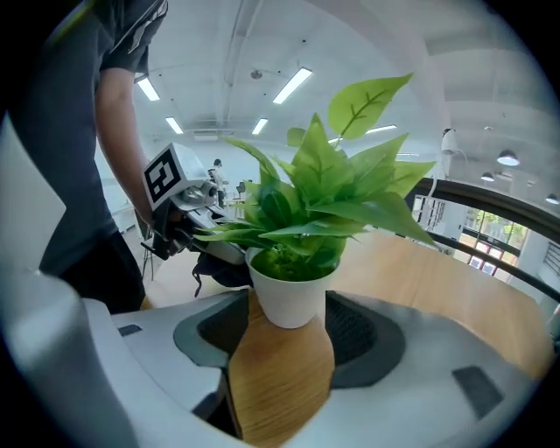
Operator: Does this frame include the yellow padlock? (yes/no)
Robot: no
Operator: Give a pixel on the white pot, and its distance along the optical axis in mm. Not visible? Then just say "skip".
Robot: 289,293, 121 mm
